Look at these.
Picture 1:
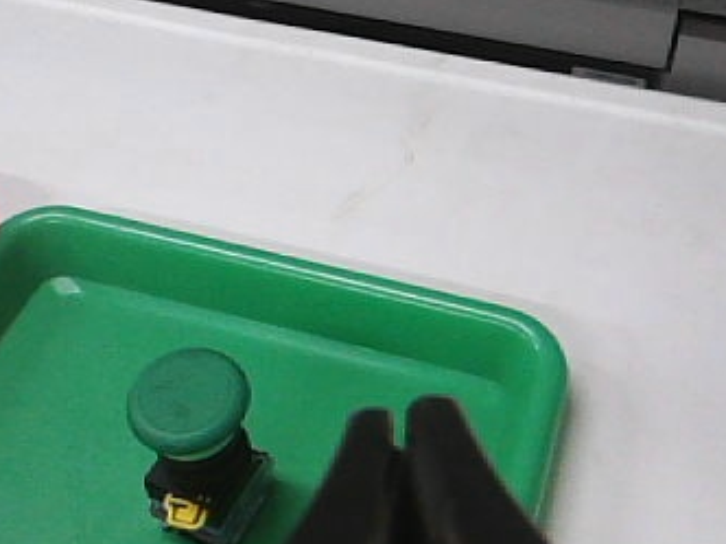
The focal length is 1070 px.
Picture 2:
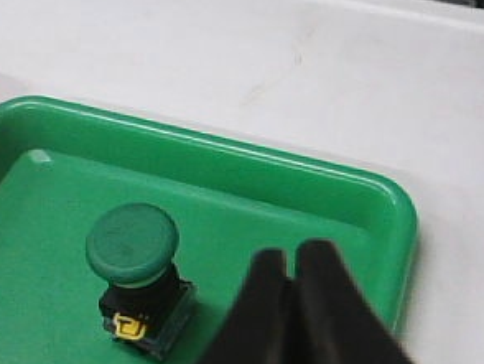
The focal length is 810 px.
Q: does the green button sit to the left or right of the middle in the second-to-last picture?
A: Left.
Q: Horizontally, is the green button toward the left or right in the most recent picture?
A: Left.
